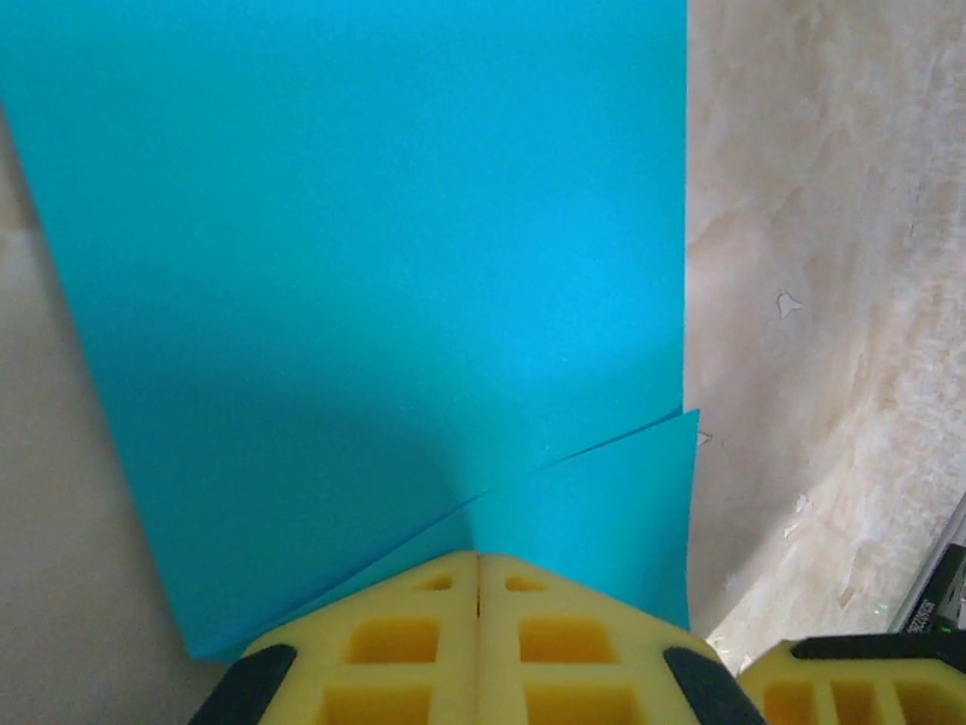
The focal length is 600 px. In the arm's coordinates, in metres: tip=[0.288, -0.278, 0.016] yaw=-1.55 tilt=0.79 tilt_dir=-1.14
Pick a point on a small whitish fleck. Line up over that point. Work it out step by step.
Small whitish fleck: at (787, 302)
Spot straight below the gripper: (468, 578)
Error right in the image ≈ 0.114 m
Error up in the image ≈ 0.041 m
Image right, in the arm's axes = (cos(yaw), sin(yaw)) = (cos(-1.55), sin(-1.55)) = (0.021, -1.000)
Image up, in the arm's axes = (-sin(yaw), cos(yaw)) = (1.000, 0.021)
Move = error right * image right + error up * image up = 0.114 * (0.021, -1.000) + 0.041 * (1.000, 0.021) = (0.043, -0.113) m
Goal = tip + move = (0.288, -0.278) + (0.043, -0.113) = (0.331, -0.391) m
Length of the move = sqrt(0.043^2 + (-0.113)^2) = 0.121 m
Lined up already (within 0.02 m)? 0.121 >= 0.02, so no
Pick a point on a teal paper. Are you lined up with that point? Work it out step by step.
Teal paper: at (367, 240)
Spot straight below the gripper: (468, 578)
Error right in the image ≈ -0.018 m
Error up in the image ≈ 0.052 m
Image right, in the arm's axes = (cos(yaw), sin(yaw)) = (cos(-1.55), sin(-1.55)) = (0.021, -1.000)
Image up, in the arm's axes = (-sin(yaw), cos(yaw)) = (1.000, 0.021)
Move = error right * image right + error up * image up = -0.018 * (0.021, -1.000) + 0.052 * (1.000, 0.021) = (0.052, 0.019) m
Goal = tip + move = (0.288, -0.278) + (0.052, 0.019) = (0.340, -0.259) m
Length of the move = sqrt(0.052^2 + 0.019^2) = 0.055 m
Lined up (within 0.02 m)? 0.055 >= 0.02, so no
